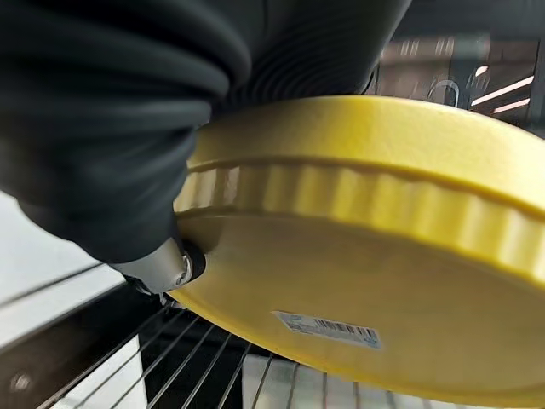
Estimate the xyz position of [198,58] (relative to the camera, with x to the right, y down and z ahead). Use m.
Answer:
(-0.012, -0.031, 0.052)

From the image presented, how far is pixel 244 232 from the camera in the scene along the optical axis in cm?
10.6

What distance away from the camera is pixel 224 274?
0.498 feet

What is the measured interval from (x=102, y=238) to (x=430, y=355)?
18.1 cm

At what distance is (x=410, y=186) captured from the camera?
62 millimetres

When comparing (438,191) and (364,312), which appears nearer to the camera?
(438,191)

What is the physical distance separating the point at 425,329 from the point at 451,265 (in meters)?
0.069

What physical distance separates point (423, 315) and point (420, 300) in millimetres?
17

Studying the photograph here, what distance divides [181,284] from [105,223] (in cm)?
5.9

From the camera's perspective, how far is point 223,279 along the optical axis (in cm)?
15.7

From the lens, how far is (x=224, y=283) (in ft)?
0.531

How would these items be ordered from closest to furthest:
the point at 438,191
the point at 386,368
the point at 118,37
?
the point at 118,37
the point at 438,191
the point at 386,368

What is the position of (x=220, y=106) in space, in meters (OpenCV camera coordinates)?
(-0.012, -0.034, 0.082)

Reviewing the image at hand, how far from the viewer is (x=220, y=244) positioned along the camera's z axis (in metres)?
0.120

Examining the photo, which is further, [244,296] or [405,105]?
[244,296]

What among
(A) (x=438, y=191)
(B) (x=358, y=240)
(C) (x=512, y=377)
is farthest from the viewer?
(C) (x=512, y=377)

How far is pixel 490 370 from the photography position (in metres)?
0.142

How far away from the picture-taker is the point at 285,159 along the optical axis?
0.069 metres

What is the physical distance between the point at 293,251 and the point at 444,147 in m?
0.063

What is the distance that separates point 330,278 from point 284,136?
75 mm

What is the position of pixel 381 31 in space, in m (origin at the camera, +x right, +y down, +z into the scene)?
(0.027, -0.042, 0.060)

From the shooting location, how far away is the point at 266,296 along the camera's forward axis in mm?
162

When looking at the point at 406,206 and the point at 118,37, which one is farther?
the point at 406,206
